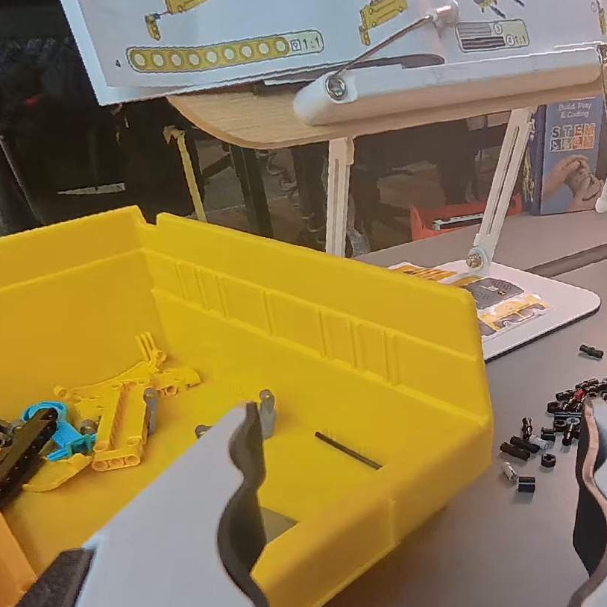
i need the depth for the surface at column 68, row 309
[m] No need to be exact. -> about 0.43m
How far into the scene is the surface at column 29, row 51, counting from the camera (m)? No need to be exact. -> about 2.41m
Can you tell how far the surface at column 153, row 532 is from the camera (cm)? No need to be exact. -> about 9cm
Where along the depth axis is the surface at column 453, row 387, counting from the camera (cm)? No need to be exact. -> about 25cm
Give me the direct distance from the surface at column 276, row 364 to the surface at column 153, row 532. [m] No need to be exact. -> about 0.26m
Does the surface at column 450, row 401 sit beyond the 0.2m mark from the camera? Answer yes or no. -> yes
